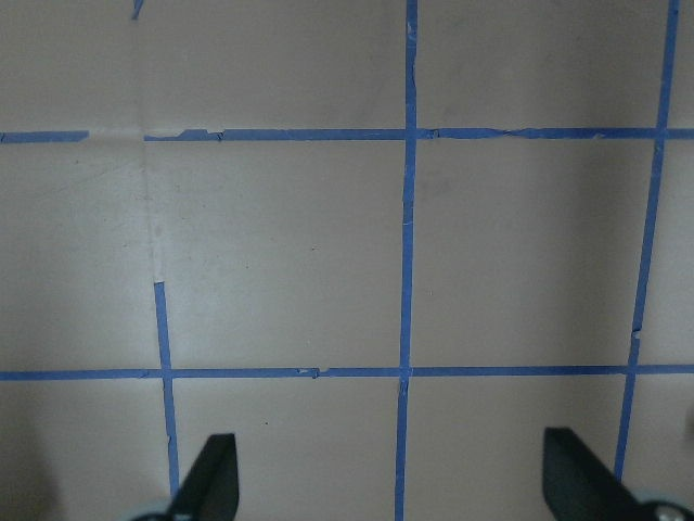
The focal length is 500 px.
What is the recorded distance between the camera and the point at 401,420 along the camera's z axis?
21.17 inches

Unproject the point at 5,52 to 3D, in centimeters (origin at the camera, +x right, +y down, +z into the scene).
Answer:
(-30.9, -18.9, 45.1)

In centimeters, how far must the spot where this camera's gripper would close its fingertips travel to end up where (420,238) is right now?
34.8

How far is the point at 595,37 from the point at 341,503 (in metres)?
0.536

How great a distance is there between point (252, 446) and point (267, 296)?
0.556 ft

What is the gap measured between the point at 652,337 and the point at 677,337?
0.087ft

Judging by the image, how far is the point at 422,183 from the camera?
0.481 meters

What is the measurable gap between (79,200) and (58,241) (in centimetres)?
4.7

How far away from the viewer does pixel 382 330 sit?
0.514 metres

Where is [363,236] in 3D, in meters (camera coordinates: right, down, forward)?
(0.015, -0.026, 0.492)

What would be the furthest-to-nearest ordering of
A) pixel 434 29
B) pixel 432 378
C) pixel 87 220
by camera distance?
pixel 432 378 > pixel 87 220 > pixel 434 29

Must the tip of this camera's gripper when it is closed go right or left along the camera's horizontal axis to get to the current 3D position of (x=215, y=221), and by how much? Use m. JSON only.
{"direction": "left", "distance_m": 0.141}

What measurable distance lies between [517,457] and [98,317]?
18.38 inches

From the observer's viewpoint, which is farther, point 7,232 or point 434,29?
point 7,232

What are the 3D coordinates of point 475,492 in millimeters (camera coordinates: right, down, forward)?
(141, 256, 560)

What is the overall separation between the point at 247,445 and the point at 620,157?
1.562ft

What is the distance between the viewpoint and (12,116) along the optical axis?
1.519 ft

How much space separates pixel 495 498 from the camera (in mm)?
562

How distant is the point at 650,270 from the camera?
50.4cm

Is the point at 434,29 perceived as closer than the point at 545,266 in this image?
Yes

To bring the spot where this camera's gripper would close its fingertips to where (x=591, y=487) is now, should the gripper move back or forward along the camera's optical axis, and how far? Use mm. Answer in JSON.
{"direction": "back", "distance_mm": 45}

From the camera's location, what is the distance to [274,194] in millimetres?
481

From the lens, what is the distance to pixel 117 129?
467mm

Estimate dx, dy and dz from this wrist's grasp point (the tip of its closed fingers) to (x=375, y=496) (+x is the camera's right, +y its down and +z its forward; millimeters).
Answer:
(18, 202, 399)

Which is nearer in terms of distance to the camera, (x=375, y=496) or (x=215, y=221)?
(x=215, y=221)

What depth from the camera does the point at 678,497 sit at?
0.565m

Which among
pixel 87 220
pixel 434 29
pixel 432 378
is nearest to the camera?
pixel 434 29
